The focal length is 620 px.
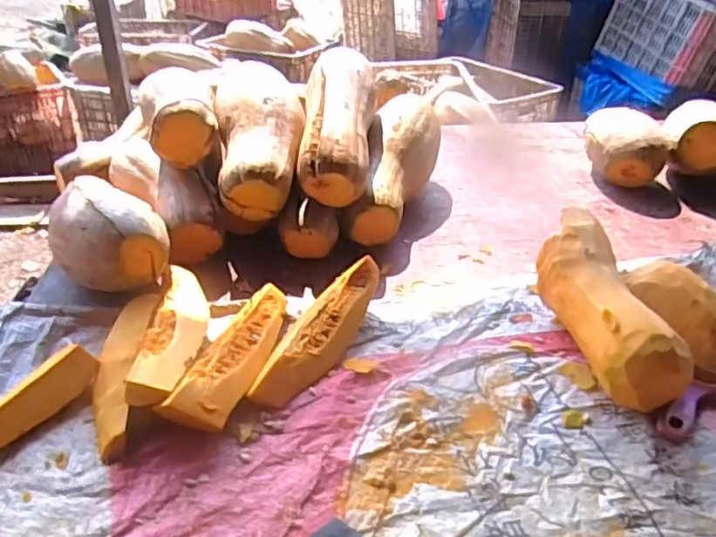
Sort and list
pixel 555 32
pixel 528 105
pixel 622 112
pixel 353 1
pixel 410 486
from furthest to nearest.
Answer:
pixel 353 1, pixel 555 32, pixel 528 105, pixel 622 112, pixel 410 486

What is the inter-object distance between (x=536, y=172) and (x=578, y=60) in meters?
1.234

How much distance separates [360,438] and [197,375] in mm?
179

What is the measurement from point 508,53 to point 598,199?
1.348 m

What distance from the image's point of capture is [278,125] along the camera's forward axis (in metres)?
0.893

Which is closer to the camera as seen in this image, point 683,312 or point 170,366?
point 170,366

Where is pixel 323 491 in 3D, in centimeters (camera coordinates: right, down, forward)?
(-3.2, 20.7, 57.4)

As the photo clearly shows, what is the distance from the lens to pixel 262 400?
2.127 ft

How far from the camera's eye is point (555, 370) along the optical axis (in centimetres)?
71.4

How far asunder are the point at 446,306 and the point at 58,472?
0.481 metres

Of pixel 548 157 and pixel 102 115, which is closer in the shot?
pixel 548 157

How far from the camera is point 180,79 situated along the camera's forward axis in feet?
3.230

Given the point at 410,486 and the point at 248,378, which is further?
the point at 248,378

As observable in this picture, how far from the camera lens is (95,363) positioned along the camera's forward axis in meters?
0.670

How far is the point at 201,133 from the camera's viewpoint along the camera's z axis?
891 millimetres

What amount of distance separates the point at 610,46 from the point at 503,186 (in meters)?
1.217

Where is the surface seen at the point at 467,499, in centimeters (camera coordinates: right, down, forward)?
(10.1, 21.2, 56.6)

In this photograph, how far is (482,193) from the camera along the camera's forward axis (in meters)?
1.118

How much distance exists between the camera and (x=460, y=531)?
0.542 metres

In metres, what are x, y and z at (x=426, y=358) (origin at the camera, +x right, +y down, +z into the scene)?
(0.081, 0.106, 0.726)

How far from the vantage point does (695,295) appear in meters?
0.732

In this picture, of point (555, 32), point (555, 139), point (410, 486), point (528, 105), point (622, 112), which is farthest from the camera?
point (555, 32)

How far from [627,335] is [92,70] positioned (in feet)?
6.109
